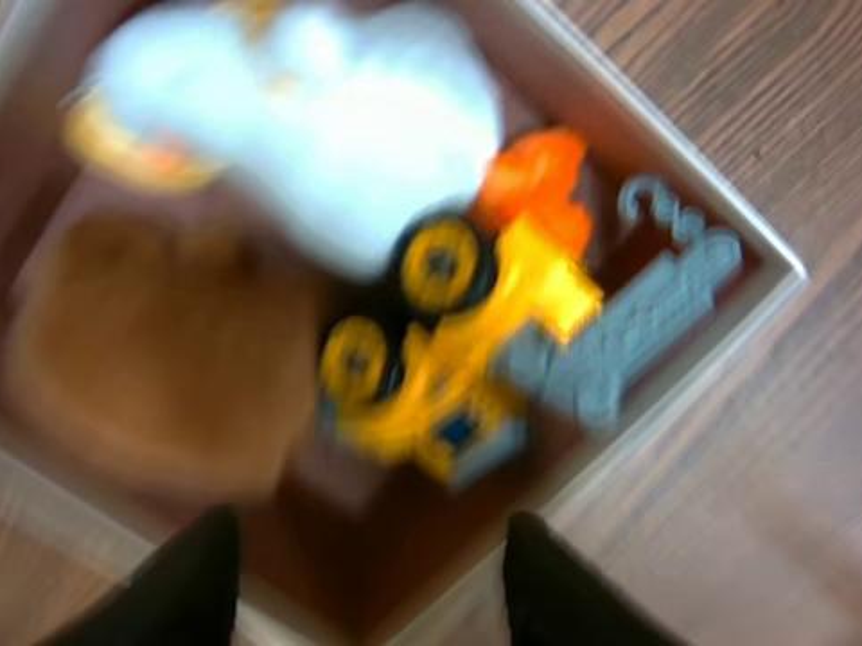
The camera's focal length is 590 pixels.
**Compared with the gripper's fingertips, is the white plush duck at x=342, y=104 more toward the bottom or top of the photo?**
top

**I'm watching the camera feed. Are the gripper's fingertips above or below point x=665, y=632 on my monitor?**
above

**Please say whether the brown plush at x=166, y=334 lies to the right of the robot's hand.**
no

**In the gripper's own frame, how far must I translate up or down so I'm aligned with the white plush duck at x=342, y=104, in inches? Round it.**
up 2 inches

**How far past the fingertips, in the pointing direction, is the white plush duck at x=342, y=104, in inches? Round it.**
4 inches

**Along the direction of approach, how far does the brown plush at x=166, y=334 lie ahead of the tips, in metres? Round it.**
0.09 metres

